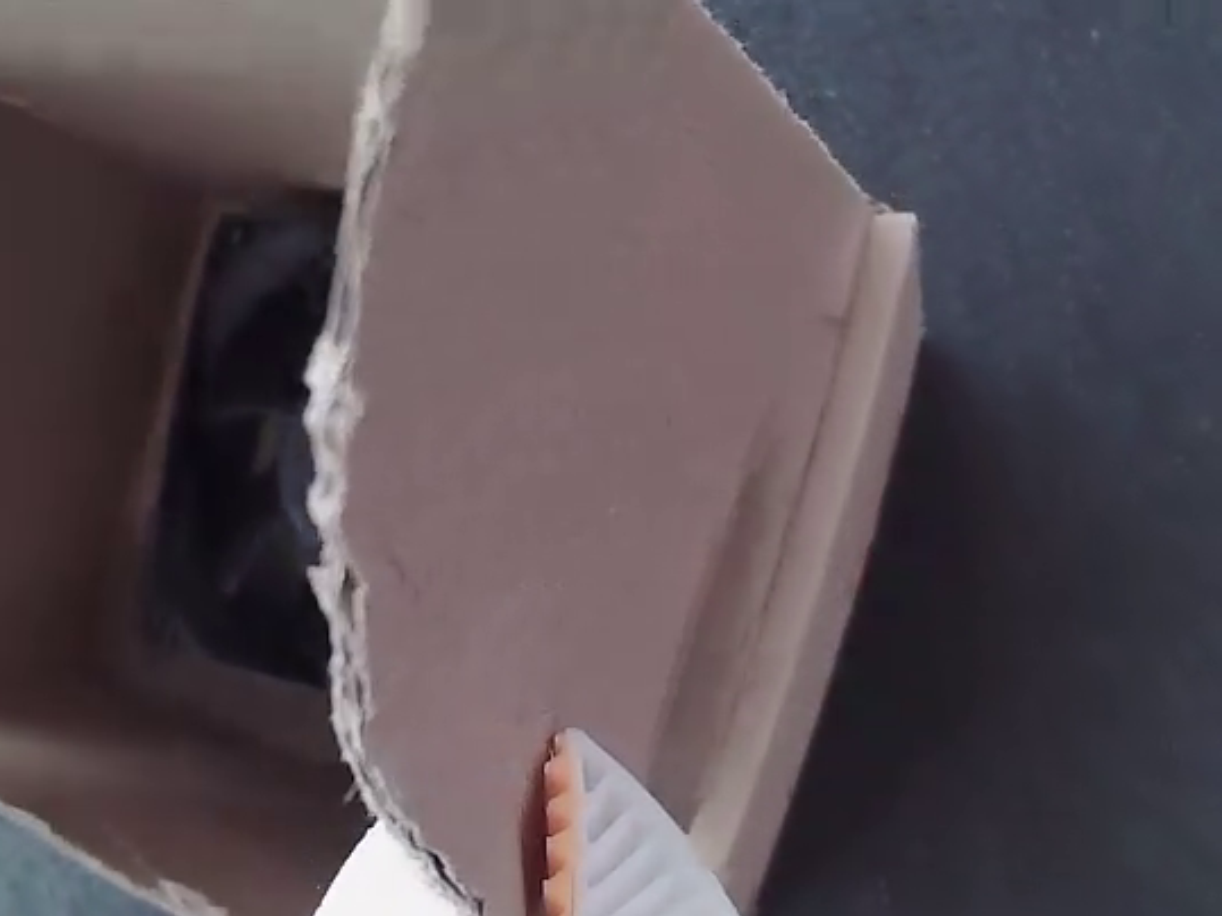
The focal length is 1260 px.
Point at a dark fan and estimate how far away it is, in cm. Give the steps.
Location: (239, 545)
Edges: (239, 665), (248, 214)
Size in pixels = √((248 - 239)² + (665 - 214)²) = 451 px
Actual size ≈ 10.2 cm
Depth = focal length · actual size / size in pixels = 1260 · 10.2 / 451 = 28.5 cm
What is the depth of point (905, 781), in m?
0.23
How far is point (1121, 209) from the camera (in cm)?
21.4
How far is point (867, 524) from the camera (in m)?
0.21
